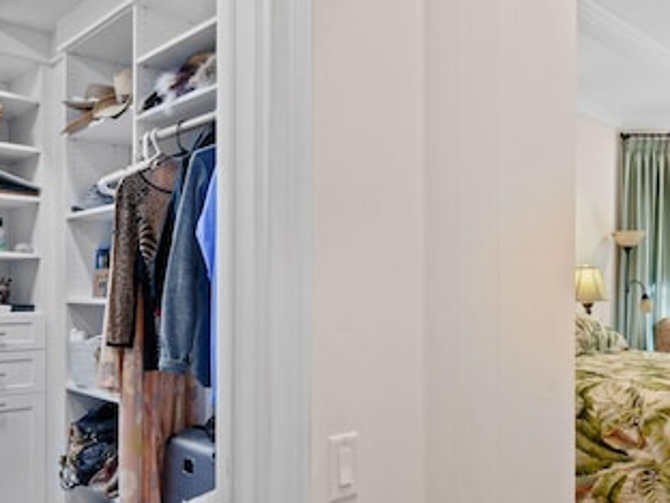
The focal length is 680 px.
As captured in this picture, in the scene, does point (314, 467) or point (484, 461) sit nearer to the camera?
point (314, 467)

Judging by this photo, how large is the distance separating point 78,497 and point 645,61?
4.52m

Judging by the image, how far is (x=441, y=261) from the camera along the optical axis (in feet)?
4.59

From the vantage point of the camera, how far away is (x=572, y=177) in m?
1.70

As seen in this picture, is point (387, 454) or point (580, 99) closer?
point (387, 454)

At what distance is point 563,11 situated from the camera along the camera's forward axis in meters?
1.68

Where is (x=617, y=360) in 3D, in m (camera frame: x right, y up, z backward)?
(1.61, -0.63, -3.95)

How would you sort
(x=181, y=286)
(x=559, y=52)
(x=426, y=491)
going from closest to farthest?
(x=426, y=491) → (x=559, y=52) → (x=181, y=286)

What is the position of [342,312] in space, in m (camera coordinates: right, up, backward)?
(0.01, -0.11, -1.20)

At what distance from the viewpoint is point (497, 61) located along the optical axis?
57.5 inches

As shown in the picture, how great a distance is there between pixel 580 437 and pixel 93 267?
2400 mm

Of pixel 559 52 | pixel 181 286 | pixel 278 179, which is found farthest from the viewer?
pixel 181 286

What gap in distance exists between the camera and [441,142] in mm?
1427

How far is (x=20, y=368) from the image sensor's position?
2.85 m

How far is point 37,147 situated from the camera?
3.06 meters

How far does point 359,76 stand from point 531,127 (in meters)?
0.48

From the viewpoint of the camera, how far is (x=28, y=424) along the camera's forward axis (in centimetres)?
287

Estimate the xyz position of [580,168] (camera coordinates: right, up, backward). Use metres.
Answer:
(1.97, 0.65, -5.67)

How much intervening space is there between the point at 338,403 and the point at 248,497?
0.22 m

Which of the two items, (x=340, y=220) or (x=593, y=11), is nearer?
(x=340, y=220)

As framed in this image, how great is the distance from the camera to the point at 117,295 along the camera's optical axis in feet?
7.15

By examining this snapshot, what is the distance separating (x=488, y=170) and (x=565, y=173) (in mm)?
339

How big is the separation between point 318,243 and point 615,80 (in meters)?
4.75
